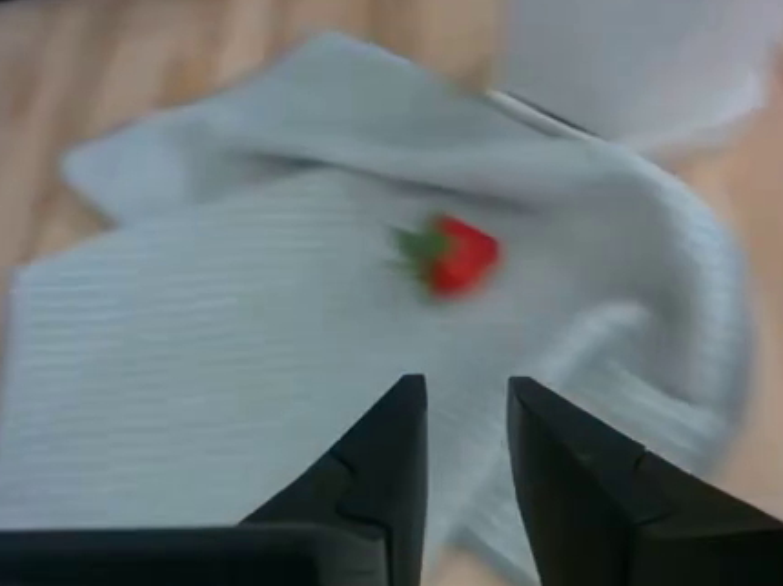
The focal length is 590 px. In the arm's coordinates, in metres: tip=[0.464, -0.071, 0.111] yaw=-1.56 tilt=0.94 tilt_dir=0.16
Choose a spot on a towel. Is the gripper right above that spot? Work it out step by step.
Towel: pixel (264, 355)
Where the gripper would land: (520, 526)
Gap right in the picture ≈ -0.103 m
Gap up in the picture ≈ 0.072 m
Picture right, in the arm's axes = (cos(yaw), sin(yaw)) = (cos(-1.56), sin(-1.56)) = (0.011, -1.000)
Picture up, in the arm's axes = (-sin(yaw), cos(yaw)) = (1.000, 0.011)
Move = gap right × picture right + gap up × picture up = -0.103 × (0.011, -1.000) + 0.072 × (1.000, 0.011) = (0.071, 0.104) m
Target = tip + move = (0.464, -0.071) + (0.071, 0.104) = (0.535, 0.033) m
Length of the move = √(0.071² + 0.104²) = 0.126 m
Lined up (within 0.02 m)? 0.126 ≥ 0.02, so no
